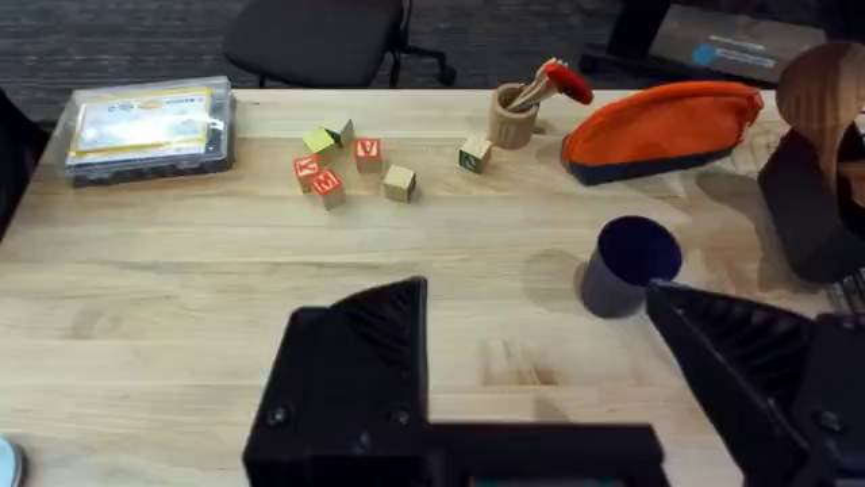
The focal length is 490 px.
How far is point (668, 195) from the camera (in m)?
0.603
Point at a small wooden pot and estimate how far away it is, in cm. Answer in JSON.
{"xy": [514, 119], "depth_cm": 59.2}
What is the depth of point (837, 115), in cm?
43.7
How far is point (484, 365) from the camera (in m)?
0.503
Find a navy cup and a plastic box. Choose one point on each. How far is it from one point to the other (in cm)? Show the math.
Navy cup: at (629, 264), depth: about 51.0 cm
Plastic box: at (150, 125), depth: about 61.0 cm
Gap across the image: about 57.7 cm
Depth gap = 61.0 - 51.0 = 10.0 cm
Distance = sqrt(gap across the image^2 + depth gap^2) = sqrt(57.7^2 + 10.0^2) = 58.6 cm
